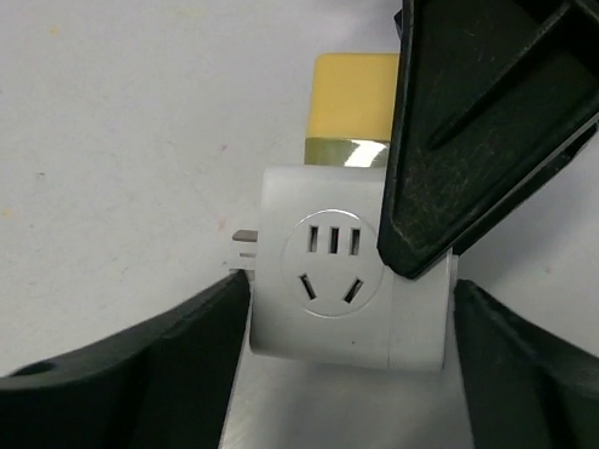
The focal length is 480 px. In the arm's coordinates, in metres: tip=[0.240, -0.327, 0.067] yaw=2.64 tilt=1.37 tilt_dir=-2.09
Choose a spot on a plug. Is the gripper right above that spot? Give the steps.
Plug: pixel (329, 304)
Going straight down, the gripper lands at: (350, 288)
Gap right in the image ≈ -0.006 m
Gap up in the image ≈ -0.009 m
Image right, in the arm's axes = (cos(yaw), sin(yaw)) = (cos(2.64), sin(2.64)) = (-0.877, 0.481)
Image up, in the arm's axes = (-sin(yaw), cos(yaw)) = (-0.481, -0.877)
Move = gap right × image right + gap up × image up = -0.006 × (-0.877, 0.481) + (-0.009) × (-0.481, -0.877) = (0.010, 0.005) m
Goal = tip + move = (0.240, -0.327) + (0.010, 0.005) = (0.250, -0.322) m
Distance to move = √(0.010² + 0.005²) = 0.011 m
Lined up (within 0.02 m)? 0.011 < 0.02, so yes
